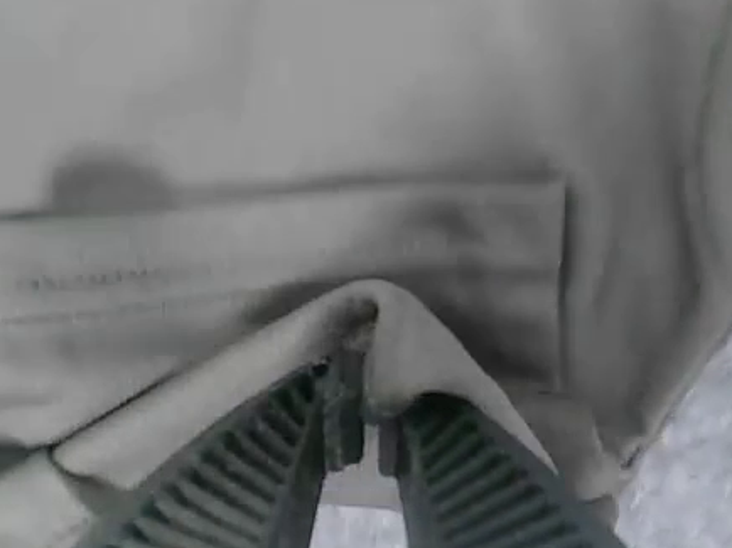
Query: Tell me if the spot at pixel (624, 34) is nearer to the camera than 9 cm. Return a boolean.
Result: False
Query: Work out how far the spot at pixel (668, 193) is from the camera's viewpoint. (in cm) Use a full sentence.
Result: The distance between the lens and the spot at pixel (668, 193) is 15.2 cm.
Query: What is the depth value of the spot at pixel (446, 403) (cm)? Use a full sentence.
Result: Relative to the camera, the spot at pixel (446, 403) sits at a depth of 12.0 cm.
